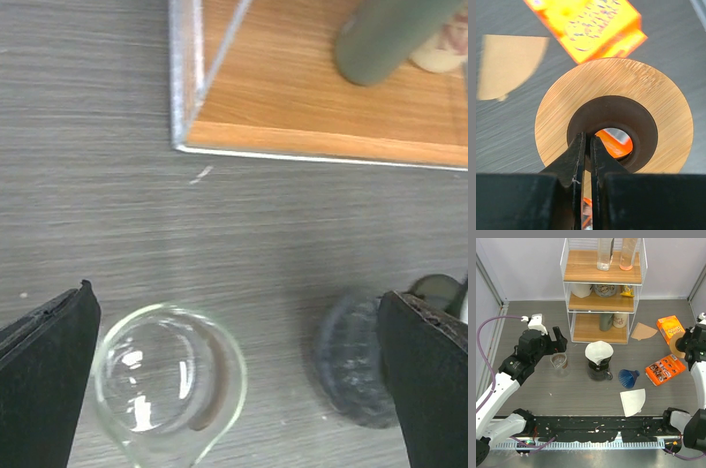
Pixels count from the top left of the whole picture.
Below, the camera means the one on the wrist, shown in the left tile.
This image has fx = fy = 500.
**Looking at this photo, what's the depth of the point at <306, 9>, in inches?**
Depth: 18.1 in.

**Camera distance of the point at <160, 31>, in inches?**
About 16.7 in.

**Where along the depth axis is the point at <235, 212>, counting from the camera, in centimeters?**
The camera is 40.6 cm from the point at <235, 212>.

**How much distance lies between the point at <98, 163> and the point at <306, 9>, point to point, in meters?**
It's about 0.241 m.

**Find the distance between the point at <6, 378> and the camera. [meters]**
The camera is 0.092 m from the point at <6, 378>.

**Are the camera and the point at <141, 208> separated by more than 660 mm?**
no

